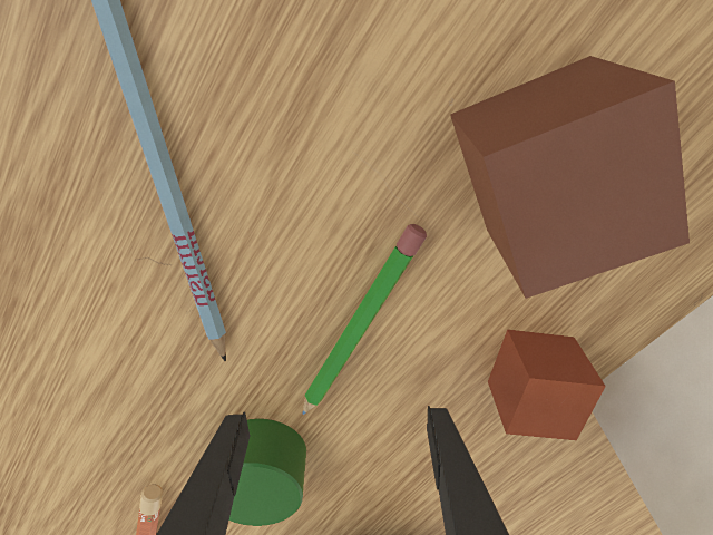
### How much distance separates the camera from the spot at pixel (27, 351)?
Estimated at 19.8 cm.

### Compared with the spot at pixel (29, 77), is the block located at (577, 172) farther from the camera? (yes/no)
no

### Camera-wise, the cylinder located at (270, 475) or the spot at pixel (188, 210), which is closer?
I'd say the spot at pixel (188, 210).

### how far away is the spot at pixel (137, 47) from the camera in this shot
Maybe 14.3 cm.

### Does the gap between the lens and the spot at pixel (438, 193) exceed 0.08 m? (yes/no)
yes

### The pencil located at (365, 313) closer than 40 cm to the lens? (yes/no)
yes

